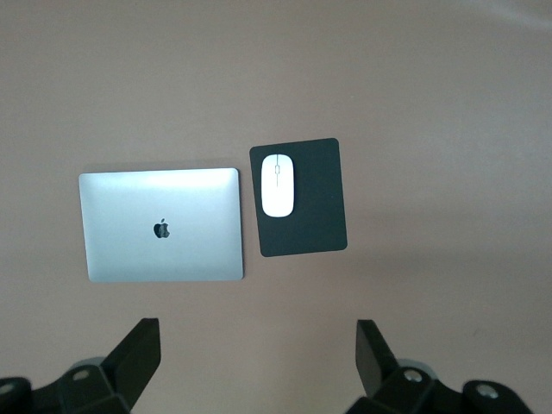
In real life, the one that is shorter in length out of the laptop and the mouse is the mouse.
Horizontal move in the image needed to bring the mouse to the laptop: left.
